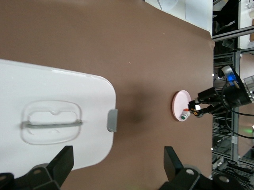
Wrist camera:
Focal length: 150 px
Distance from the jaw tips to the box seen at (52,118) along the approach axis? 17 cm
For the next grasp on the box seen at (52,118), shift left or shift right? left
